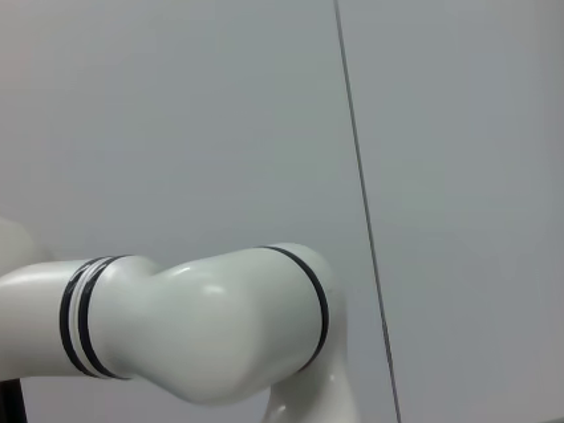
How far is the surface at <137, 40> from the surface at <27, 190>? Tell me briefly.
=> They're about 19.7 centimeters apart.
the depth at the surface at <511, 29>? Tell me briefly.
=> I'd say 85.4 centimeters.
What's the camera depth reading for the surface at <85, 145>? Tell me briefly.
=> Depth: 85.4 centimeters.
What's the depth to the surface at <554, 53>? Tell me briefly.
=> It's 85.6 centimeters away.
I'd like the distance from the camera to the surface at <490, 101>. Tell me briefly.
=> That's 85.7 centimeters.
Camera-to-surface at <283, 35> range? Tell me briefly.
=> It's about 85.1 centimeters away.
